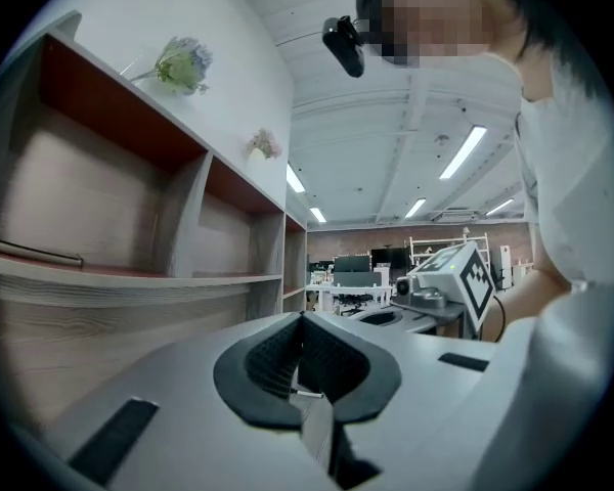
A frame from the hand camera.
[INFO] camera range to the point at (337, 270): 2.7m
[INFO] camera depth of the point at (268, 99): 0.6m
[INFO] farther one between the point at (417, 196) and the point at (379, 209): the point at (379, 209)
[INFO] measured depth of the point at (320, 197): 3.8m
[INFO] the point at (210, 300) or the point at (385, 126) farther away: the point at (385, 126)
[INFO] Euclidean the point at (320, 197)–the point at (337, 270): 2.0m
